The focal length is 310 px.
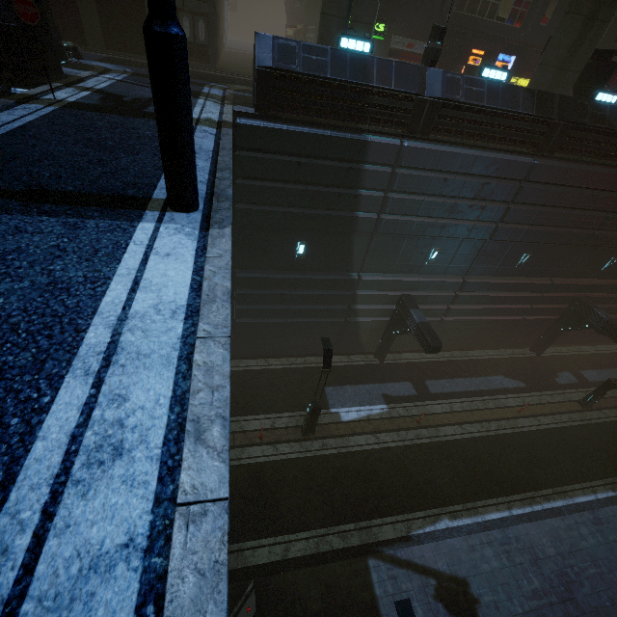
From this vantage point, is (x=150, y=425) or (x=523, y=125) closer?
(x=150, y=425)

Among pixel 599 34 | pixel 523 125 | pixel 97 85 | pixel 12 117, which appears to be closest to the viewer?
pixel 12 117

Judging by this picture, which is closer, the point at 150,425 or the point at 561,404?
the point at 150,425

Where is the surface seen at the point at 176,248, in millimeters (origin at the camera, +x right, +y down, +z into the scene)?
(-1522, -697, 3568)

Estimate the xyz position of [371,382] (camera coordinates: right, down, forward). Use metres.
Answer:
(3.64, 4.25, 17.80)

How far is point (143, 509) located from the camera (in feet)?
5.52

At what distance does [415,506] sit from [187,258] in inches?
571

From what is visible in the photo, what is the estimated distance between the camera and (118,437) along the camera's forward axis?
6.28 ft

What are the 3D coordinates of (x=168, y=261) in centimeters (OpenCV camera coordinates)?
(-152, -51, 335)

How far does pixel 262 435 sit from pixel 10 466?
13.7 m

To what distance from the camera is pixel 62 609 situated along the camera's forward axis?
1.35 m

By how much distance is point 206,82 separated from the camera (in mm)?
13508

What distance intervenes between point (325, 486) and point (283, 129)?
13.9 m

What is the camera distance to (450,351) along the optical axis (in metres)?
20.8

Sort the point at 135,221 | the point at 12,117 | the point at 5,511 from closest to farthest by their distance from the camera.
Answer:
the point at 5,511
the point at 135,221
the point at 12,117

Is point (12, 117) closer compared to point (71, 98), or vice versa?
point (12, 117)

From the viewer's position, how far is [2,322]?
242 centimetres

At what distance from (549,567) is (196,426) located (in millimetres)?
17334

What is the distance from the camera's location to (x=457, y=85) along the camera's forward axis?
11.0 meters

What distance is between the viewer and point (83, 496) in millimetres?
1663

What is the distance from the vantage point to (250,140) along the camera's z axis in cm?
1021

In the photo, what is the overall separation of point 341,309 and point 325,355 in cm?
508

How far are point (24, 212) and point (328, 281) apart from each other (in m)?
12.0
